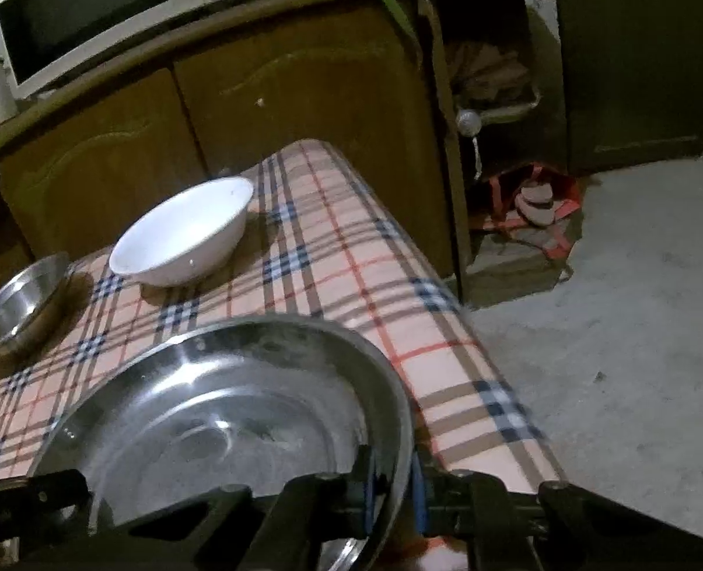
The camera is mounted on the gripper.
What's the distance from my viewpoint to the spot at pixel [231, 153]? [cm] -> 63.9 cm
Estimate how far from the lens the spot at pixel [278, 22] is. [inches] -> 21.6 in
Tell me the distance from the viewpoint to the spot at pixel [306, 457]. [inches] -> 6.8 in
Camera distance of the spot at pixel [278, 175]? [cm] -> 53.2 cm
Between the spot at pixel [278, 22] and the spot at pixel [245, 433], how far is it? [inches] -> 22.9 in
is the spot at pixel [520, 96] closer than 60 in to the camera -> yes
